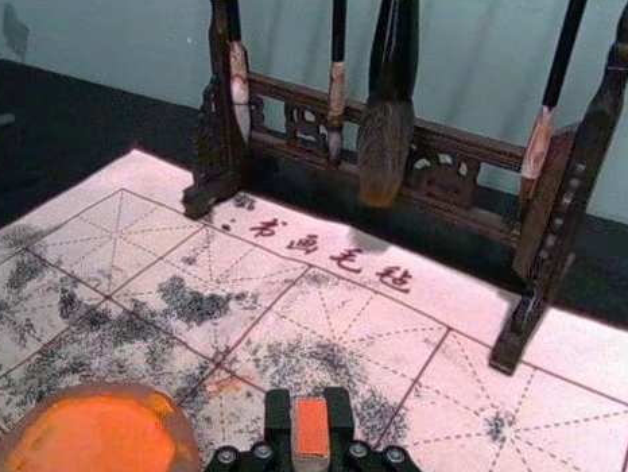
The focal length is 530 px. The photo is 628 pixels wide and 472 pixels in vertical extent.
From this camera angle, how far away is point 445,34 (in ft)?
1.326

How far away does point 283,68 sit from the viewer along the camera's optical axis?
500mm

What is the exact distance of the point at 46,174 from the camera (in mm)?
477

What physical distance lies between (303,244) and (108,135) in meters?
0.275

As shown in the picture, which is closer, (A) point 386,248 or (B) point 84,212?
(A) point 386,248

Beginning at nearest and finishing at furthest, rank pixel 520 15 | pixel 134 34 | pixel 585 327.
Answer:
pixel 585 327
pixel 520 15
pixel 134 34

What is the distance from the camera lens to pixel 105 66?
631 millimetres

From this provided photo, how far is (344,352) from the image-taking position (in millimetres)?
310

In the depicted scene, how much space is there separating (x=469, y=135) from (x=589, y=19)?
0.450 ft

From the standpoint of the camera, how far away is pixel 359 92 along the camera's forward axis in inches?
18.48

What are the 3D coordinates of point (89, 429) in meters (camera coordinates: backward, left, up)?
(-0.250, 0.109, -0.094)

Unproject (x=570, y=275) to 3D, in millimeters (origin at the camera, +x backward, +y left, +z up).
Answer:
(-357, -168, -26)

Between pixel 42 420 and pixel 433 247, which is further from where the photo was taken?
pixel 433 247

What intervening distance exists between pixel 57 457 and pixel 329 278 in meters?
0.191

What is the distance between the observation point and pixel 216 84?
38.3 cm

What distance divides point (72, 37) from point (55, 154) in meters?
0.217

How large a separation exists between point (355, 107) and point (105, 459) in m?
0.237

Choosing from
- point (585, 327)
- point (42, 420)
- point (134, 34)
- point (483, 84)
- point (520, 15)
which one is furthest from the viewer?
point (134, 34)

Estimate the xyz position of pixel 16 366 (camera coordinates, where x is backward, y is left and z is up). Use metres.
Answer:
(-0.304, 0.177, -0.078)

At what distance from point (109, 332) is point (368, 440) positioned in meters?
0.171

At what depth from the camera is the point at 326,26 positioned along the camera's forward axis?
455 mm

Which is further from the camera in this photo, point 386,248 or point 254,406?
point 386,248

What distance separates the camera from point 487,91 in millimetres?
410
